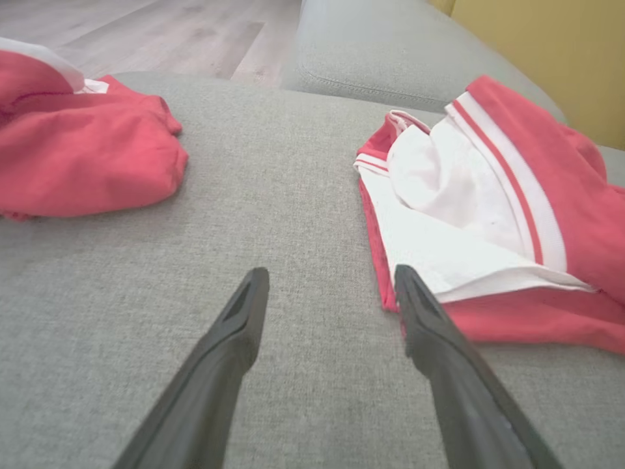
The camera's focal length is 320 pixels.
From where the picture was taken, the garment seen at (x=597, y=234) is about 0.151 m away.
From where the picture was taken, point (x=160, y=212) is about 0.197 m away.
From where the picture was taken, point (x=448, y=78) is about 0.566 m away.
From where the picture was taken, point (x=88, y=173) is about 0.165 m away.
